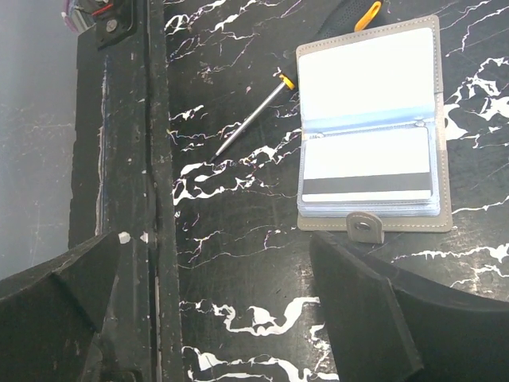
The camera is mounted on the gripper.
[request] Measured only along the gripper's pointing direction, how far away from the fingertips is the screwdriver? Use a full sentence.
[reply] Depth-wise, along the approach, the screwdriver lies in front of the fingers by 20.2 centimeters.
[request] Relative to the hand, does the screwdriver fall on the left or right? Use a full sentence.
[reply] The side of the gripper that the screwdriver is on is the right.
